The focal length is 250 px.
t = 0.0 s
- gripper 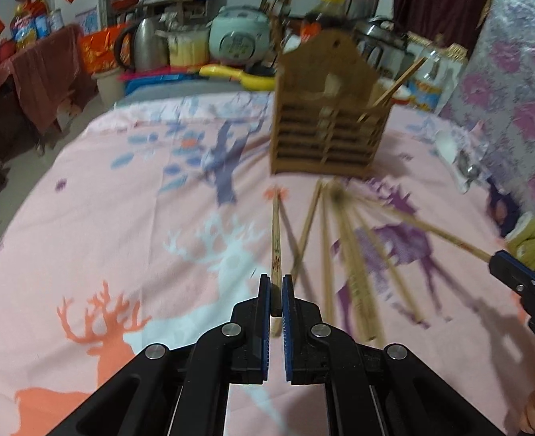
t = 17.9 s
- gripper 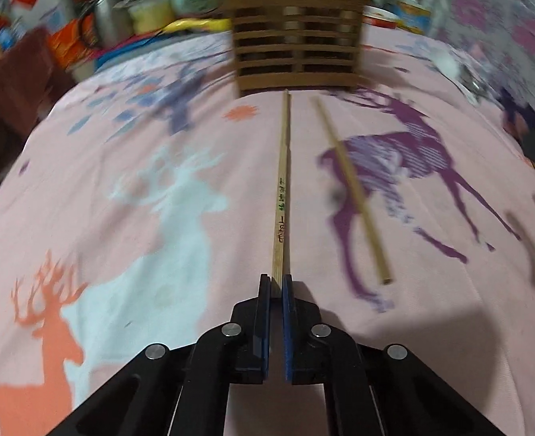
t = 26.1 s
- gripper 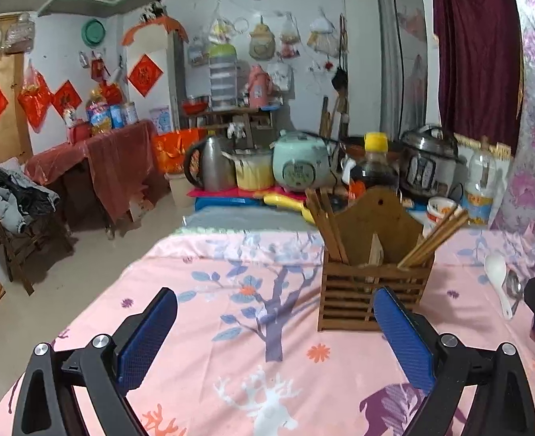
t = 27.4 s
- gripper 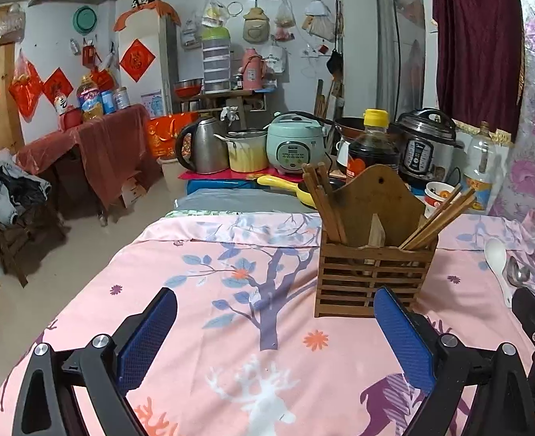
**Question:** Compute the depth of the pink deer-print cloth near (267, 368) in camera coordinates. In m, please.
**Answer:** 0.242 meters.

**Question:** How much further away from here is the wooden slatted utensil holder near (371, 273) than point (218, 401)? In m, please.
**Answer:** 0.076 meters.

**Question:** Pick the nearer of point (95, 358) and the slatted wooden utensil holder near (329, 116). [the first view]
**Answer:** Point (95, 358).

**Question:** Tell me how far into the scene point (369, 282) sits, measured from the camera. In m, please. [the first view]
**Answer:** 0.221 meters.

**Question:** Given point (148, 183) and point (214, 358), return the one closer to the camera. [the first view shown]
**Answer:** Point (214, 358).

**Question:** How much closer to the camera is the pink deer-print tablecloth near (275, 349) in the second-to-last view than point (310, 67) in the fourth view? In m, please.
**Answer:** 1.652 meters.

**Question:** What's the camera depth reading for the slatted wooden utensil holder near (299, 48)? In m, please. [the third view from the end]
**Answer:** 0.209 meters.

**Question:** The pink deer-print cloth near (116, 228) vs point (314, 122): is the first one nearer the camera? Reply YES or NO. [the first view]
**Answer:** YES.

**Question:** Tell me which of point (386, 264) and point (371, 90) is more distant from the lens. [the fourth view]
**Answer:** Point (371, 90).

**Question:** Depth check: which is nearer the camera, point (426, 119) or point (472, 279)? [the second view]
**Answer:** Point (472, 279).

